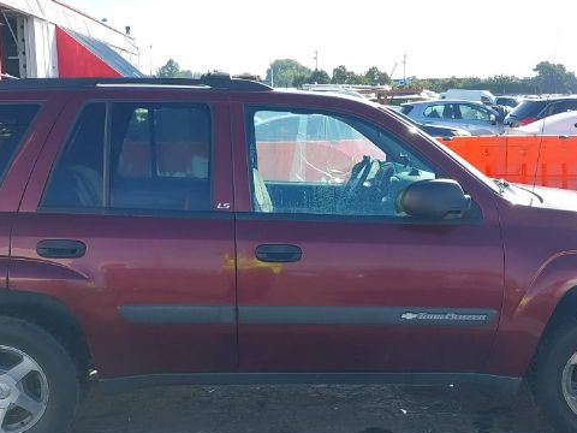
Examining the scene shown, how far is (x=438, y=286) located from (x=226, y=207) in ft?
3.58

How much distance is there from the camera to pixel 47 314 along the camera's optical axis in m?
4.13

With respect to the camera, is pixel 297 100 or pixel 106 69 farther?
pixel 106 69

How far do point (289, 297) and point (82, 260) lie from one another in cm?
101

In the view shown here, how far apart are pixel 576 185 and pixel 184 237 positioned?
10077mm

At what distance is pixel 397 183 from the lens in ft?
13.8

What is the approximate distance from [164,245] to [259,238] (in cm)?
45

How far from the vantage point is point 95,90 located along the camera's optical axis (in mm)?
4172

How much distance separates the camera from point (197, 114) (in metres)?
4.14

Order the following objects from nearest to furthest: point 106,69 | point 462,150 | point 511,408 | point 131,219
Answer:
point 131,219, point 511,408, point 462,150, point 106,69

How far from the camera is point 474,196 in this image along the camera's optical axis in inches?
161

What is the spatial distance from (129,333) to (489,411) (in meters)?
2.17

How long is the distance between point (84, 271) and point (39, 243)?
0.26 meters

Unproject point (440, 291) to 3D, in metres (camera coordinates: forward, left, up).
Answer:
(3.97, -0.73, -0.36)

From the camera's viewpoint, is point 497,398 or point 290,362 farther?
point 497,398

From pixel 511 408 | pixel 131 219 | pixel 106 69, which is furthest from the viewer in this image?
pixel 106 69

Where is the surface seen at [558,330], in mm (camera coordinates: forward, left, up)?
(4156, -1363, -575)

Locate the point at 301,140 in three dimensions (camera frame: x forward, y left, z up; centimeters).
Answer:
(438, -7, 40)

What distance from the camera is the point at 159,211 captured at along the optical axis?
401 cm

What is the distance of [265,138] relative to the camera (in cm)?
421

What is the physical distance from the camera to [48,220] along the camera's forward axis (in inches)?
156

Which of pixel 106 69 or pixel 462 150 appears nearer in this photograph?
pixel 462 150

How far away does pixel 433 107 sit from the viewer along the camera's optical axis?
20158 mm
